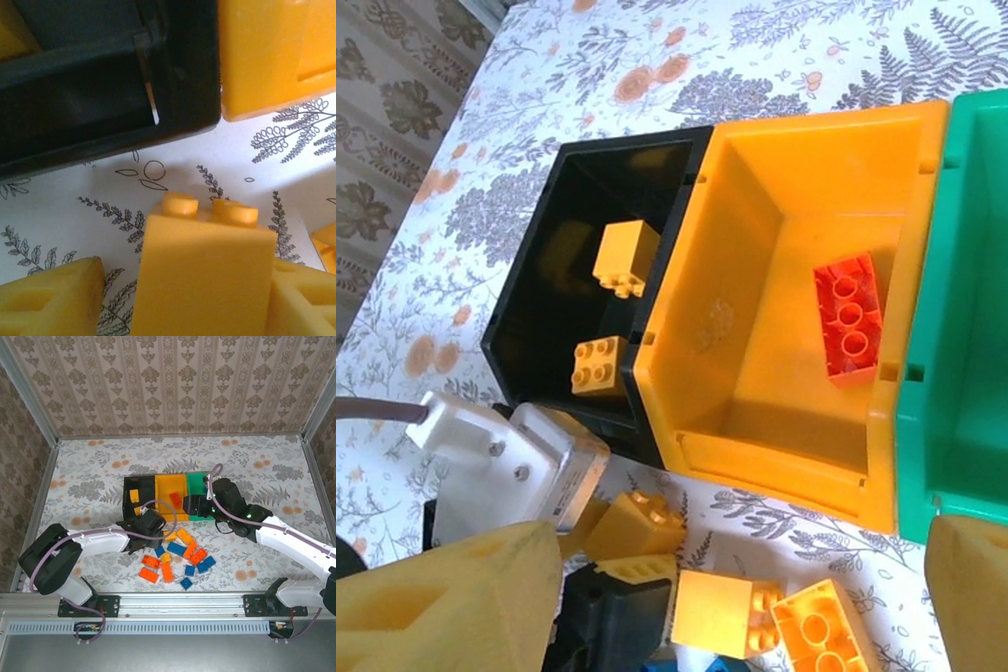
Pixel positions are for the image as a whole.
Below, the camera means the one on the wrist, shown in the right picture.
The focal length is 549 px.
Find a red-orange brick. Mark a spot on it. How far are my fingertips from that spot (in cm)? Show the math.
Where the fingertips would meet: at (743, 544), depth: about 9.3 cm
Red-orange brick: at (850, 319), depth: about 28.1 cm
Ahead = object depth - fingertip depth = 28.1 - 9.3 = 18.8 cm
Right of the fingertips: about 5.7 cm
Down from the fingertips: about -4.4 cm
Straight-line distance = sqrt(ahead^2 + right^2 + down^2) = sqrt(18.8^2 + 5.7^2 + (-4.4)^2) = 20.1 cm
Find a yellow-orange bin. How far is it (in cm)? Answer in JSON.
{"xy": [762, 252], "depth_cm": 32.5}
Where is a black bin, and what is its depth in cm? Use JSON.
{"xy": [545, 301], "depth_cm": 34.4}
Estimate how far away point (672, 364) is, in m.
0.264
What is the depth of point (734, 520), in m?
0.292
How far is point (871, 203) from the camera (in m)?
0.302
